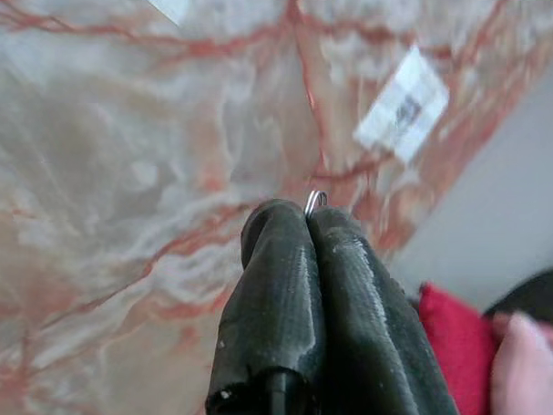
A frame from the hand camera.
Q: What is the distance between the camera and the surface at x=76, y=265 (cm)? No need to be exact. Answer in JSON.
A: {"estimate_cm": 33}
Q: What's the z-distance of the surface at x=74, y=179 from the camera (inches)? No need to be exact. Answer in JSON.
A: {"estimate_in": 11}
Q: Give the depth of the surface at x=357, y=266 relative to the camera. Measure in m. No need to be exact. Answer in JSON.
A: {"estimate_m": 0.06}
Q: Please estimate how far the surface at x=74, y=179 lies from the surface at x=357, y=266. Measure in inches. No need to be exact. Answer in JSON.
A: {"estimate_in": 11}
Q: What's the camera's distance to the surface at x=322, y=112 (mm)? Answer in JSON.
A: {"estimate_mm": 364}
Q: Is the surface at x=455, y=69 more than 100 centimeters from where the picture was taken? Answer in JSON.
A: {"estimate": false}
